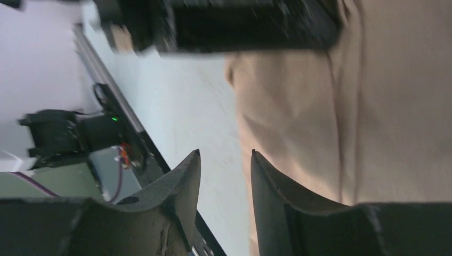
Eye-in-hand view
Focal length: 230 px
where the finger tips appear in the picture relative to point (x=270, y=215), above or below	above
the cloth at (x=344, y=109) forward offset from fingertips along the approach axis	0.9 cm
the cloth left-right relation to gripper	right
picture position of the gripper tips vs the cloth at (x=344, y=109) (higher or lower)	lower
